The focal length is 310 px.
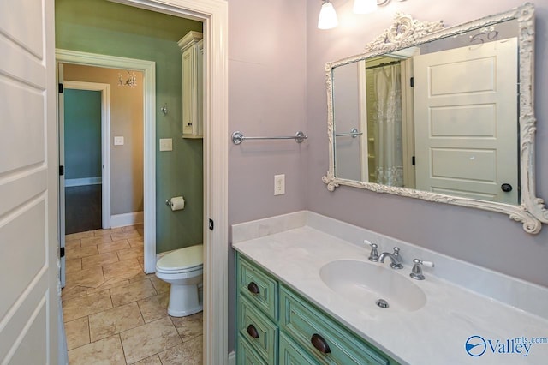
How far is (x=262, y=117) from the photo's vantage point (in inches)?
68.1

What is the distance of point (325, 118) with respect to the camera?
1778mm

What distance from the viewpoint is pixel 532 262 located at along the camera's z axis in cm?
101

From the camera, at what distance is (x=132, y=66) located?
2854mm

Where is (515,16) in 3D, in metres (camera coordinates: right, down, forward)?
(0.78, -0.54, 1.00)

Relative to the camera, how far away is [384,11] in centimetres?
141

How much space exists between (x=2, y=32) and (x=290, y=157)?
1392 mm

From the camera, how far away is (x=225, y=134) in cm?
159

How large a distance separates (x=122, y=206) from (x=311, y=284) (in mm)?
4207

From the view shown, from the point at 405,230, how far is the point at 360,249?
10.2 inches

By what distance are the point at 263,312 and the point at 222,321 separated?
1.19 feet

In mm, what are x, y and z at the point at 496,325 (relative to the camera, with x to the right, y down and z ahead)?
(685, 439, 950)

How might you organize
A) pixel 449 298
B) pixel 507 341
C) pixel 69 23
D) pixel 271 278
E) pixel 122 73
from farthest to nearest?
pixel 122 73, pixel 69 23, pixel 271 278, pixel 449 298, pixel 507 341

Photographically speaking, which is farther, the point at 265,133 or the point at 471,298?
the point at 265,133

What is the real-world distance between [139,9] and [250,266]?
8.57 feet

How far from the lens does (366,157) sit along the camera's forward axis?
1577 millimetres

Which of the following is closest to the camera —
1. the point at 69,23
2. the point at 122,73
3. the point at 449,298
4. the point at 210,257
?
the point at 449,298

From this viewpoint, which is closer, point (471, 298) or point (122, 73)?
point (471, 298)

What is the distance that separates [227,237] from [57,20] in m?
2.36

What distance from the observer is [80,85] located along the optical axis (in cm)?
433

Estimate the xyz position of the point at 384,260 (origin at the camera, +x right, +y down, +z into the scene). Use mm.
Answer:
(496, 349, 1390)

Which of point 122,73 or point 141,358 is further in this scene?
point 122,73

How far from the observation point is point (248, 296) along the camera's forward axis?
1.55 metres
